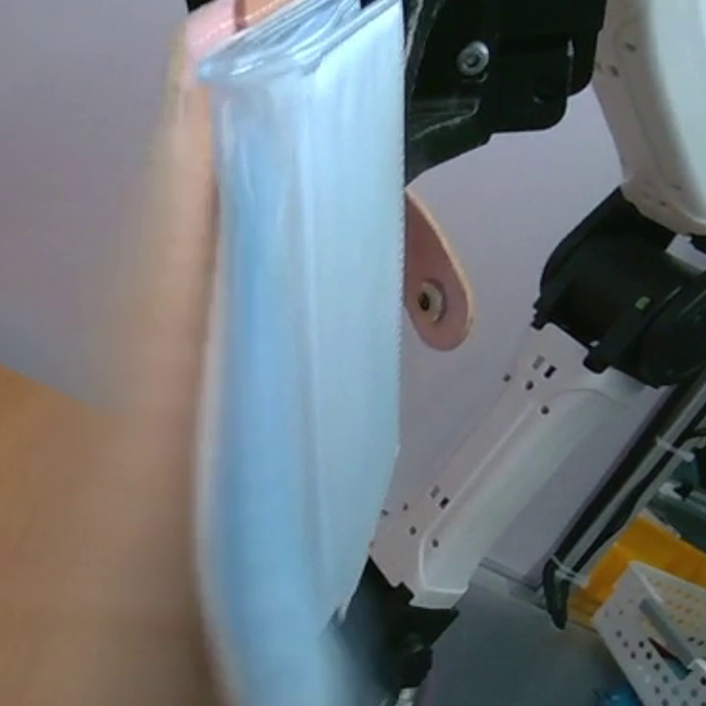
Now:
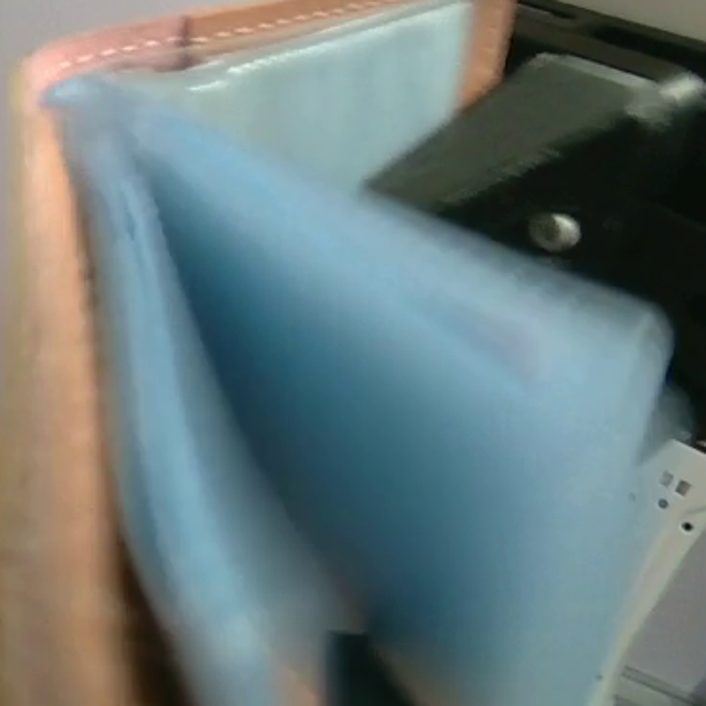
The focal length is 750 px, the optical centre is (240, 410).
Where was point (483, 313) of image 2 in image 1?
moved
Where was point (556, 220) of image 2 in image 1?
moved
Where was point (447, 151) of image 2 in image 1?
moved
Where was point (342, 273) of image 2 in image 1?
moved
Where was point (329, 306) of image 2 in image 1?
moved
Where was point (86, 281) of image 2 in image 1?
moved
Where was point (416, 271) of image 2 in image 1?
moved
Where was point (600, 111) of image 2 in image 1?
moved
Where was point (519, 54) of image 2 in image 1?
moved
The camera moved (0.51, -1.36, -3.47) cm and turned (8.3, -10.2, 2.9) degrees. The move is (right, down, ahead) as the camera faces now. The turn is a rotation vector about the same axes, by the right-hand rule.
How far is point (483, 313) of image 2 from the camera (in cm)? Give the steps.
Same point in image 1: it moved, so can't triangulate
Estimated depth ≈ 8.3 cm
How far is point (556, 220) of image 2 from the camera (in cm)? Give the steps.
Same point in image 1: it moved, so can't triangulate
Estimated depth ≈ 11.4 cm
